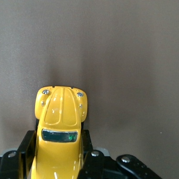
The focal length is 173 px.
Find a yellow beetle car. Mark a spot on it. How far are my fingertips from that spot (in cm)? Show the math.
Where the fingertips would meet: pixel (57, 139), depth ≈ 16.4 cm
Yellow beetle car: pixel (59, 136), depth ≈ 13.6 cm
Forward = object depth - fingertip depth = 13.6 - 16.4 = -2.8 cm
Right of the fingertips ≈ 0.3 cm
Down from the fingertips ≈ -1.3 cm
Distance = √(forward² + right² + down²) = √((-2.8)² + 0.3² + (-1.3)²) = 3.1 cm
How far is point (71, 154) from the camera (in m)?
0.13
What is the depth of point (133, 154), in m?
0.17
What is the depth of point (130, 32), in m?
0.17
